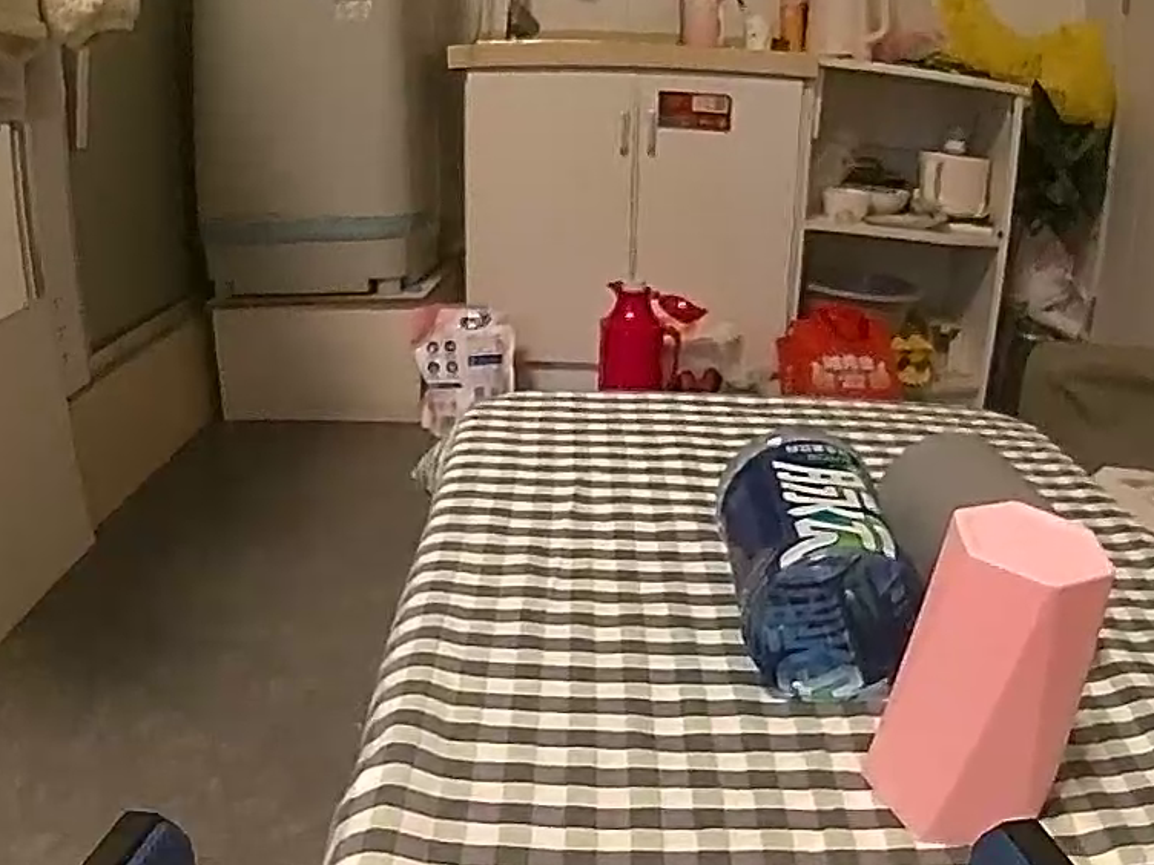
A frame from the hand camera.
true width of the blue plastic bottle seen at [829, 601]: 59 mm
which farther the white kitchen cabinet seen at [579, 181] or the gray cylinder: The white kitchen cabinet
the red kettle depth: 1637 mm
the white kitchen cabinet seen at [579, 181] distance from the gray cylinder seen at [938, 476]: 1653 mm
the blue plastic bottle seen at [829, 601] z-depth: 317 mm
